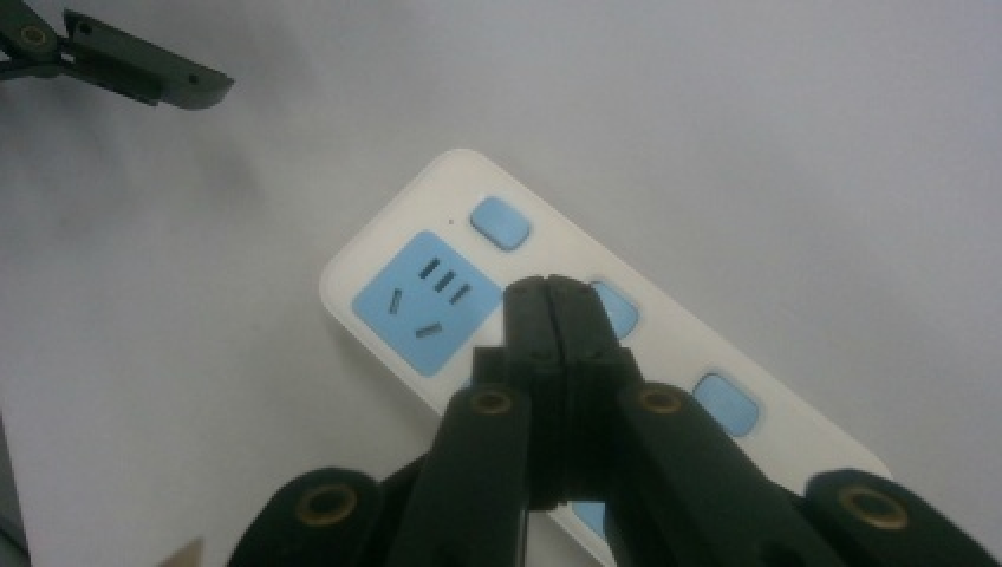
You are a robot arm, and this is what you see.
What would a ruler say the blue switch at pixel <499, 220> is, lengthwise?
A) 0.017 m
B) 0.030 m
A
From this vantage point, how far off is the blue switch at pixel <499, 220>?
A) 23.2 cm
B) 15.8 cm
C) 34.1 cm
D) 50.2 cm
B
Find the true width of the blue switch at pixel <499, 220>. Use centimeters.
1.2 cm.
